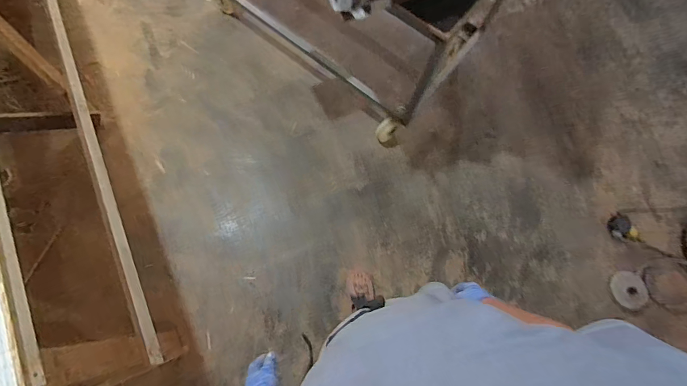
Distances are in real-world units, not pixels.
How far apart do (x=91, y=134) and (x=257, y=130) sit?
1.970ft

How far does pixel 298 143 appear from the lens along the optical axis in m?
1.557

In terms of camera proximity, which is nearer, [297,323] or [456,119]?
[297,323]

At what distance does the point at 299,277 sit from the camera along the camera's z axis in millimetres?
1430

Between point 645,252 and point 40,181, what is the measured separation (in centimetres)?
250.0

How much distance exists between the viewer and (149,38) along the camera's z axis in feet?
5.267

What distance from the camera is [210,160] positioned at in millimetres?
1523

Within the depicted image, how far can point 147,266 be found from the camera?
4.544ft

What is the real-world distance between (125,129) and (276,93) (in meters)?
0.657

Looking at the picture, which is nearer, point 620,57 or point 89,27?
point 620,57

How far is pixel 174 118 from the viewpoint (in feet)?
5.066

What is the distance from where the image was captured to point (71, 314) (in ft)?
4.625

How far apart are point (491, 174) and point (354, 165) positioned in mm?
582

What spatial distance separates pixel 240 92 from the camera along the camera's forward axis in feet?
5.155

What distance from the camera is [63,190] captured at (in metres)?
1.465

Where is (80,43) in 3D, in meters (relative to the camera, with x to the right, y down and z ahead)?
(-1.178, -0.667, 1.585)

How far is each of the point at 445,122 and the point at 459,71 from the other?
0.755 feet

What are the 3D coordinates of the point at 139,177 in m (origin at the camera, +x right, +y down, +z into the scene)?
(-0.850, -0.063, 1.476)

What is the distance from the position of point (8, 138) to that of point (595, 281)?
2330 millimetres

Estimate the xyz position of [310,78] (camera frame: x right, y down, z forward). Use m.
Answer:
(-0.151, -0.533, 1.641)

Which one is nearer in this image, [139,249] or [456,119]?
[139,249]
